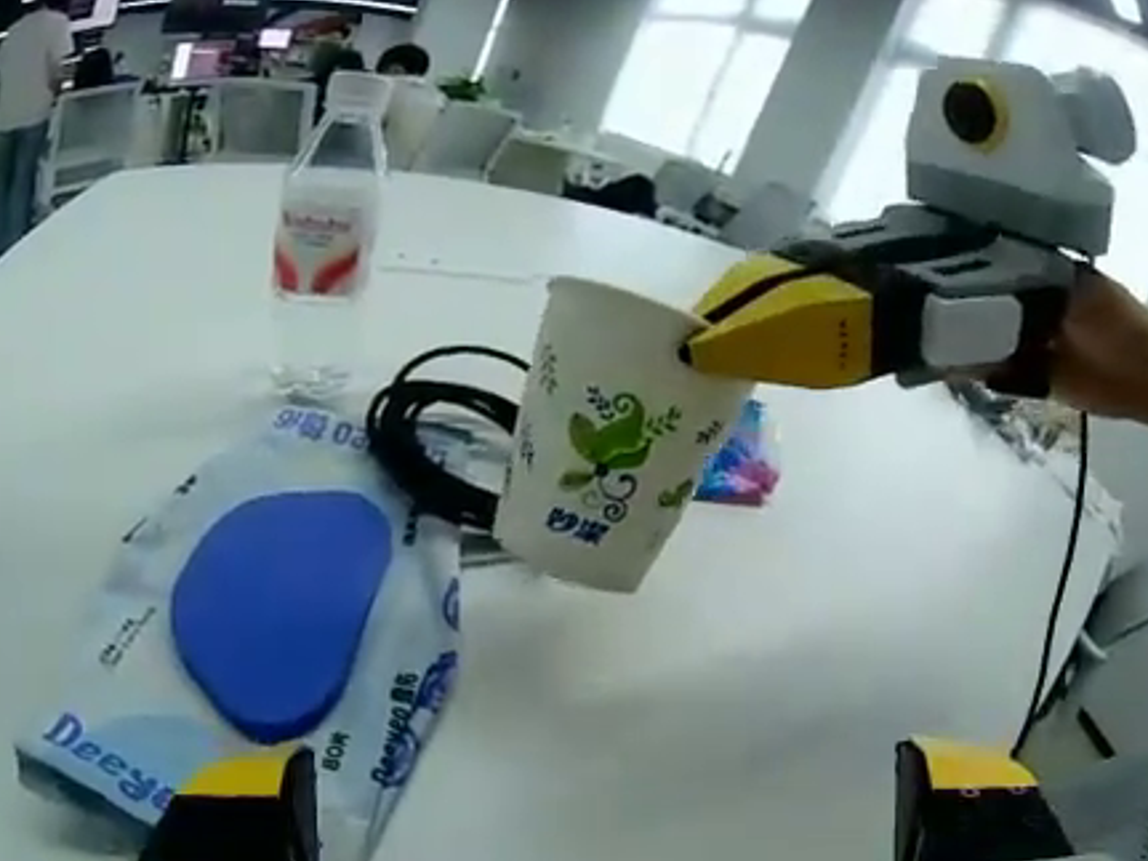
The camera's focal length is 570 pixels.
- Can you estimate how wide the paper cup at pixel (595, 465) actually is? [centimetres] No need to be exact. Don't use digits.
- Six centimetres
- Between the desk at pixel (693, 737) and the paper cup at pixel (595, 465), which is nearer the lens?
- The paper cup
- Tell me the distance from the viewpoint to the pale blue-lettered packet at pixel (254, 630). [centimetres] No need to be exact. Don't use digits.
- Sixteen centimetres
